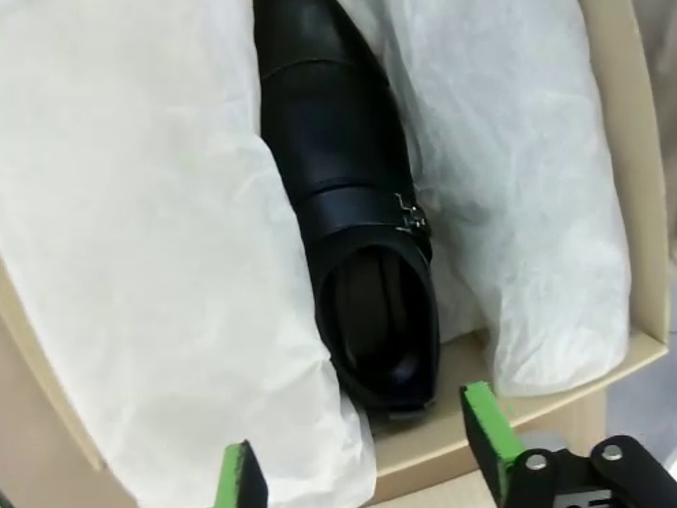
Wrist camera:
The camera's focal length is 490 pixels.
distance from camera to the surface at column 222, row 170: 20.2cm
the surface at column 661, row 282 distance to camera: 24.7cm
the surface at column 193, row 263 depth (from camera): 20.8cm
depth to the surface at column 524, row 505: 8.4cm
the surface at column 590, row 494 camera depth: 8.9cm
the surface at column 305, row 256 depth (from camera): 21.5cm
the surface at column 11, row 306 camera depth: 32.5cm
